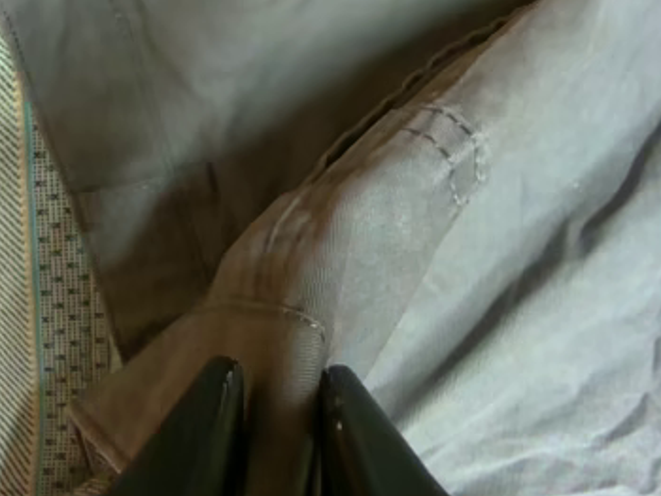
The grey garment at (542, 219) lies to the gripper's right.
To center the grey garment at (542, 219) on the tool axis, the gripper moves 3.6 inches right and 1.5 inches down.
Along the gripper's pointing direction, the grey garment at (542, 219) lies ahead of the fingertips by 4.5 inches.
